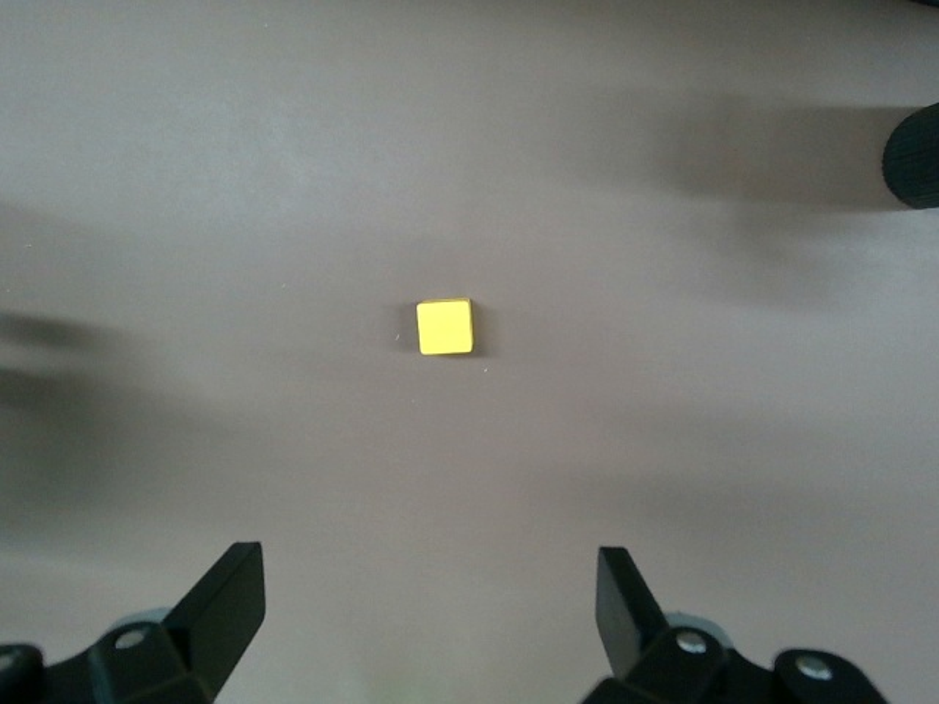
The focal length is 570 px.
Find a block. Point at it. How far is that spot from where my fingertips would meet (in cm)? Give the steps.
Where the fingertips would meet: at (435, 560), depth ≈ 16.4 cm
Block: at (445, 327), depth ≈ 54.5 cm
Ahead = object depth − fingertip depth = 54.5 − 16.4 = 38.1 cm
Right of the fingertips ≈ -1.6 cm
Down from the fingertips ≈ -8.5 cm
Distance = √(ahead² + right² + down²) = √(38.1² + (-1.6)² + (-8.5)²) = 39.1 cm
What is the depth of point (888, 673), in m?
0.639
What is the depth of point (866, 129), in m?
0.544
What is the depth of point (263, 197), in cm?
57.9
